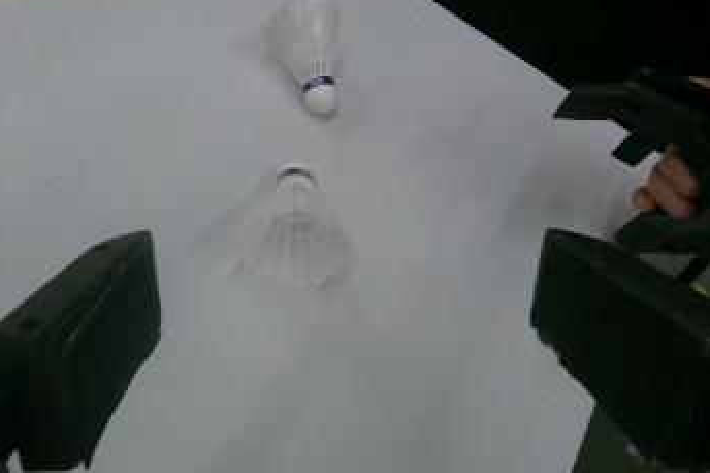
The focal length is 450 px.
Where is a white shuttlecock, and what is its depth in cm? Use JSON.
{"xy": [302, 23], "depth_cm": 33.1}
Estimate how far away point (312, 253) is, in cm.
28.4
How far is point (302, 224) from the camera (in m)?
0.29
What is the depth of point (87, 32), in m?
0.34
